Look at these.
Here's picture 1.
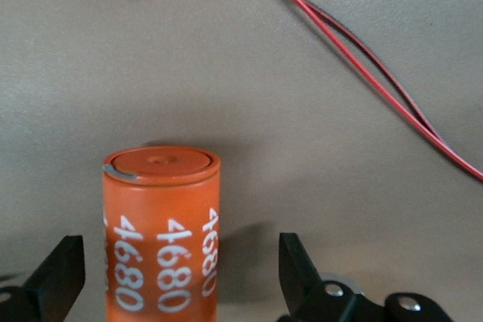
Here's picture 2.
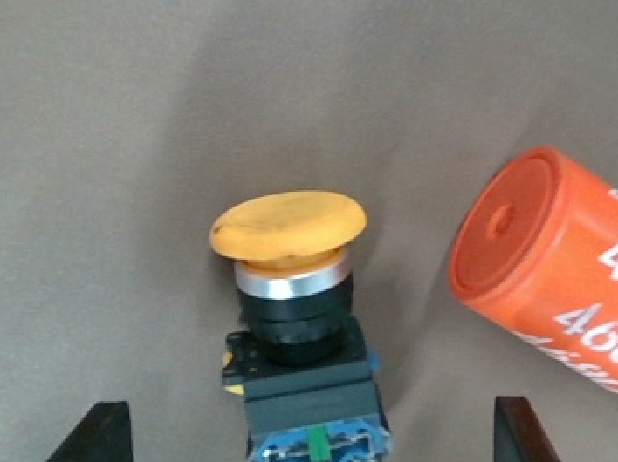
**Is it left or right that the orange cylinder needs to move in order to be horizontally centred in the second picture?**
Left

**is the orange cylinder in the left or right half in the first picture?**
Left

